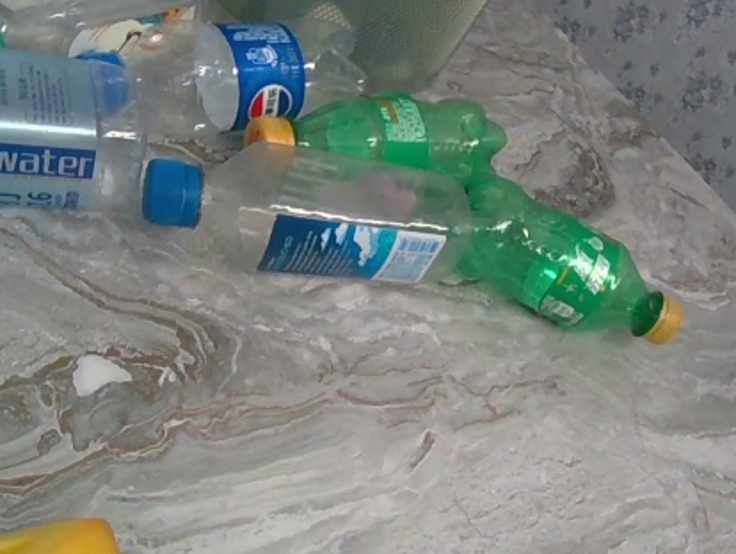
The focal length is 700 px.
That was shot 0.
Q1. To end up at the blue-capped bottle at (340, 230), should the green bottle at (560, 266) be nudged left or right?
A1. left

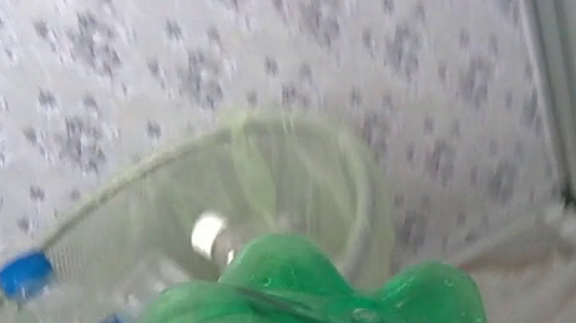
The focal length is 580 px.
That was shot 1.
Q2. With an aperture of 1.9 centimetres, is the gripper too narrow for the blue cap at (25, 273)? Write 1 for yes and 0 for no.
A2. 1

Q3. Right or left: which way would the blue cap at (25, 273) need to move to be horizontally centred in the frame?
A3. right

